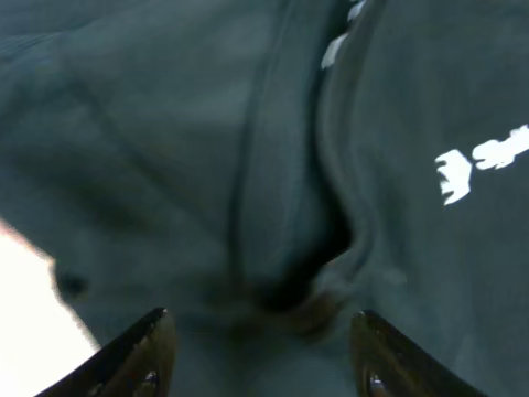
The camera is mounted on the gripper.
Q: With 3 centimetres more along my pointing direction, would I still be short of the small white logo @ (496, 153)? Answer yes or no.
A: Yes.
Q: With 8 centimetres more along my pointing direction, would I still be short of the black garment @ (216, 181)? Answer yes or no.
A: No.
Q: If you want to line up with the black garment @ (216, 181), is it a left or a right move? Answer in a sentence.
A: To center on the black garment @ (216, 181), the arm must translate left.
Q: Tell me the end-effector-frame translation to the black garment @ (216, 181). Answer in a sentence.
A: In the gripper frame, the offset from the fingertips to the black garment @ (216, 181) is 2 centimetres left, 2 centimetres up and 5 centimetres forward.
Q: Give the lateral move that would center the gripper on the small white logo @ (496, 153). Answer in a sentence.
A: I need to move sideways to line up with the small white logo @ (496, 153), and the move is 11 centimetres right.
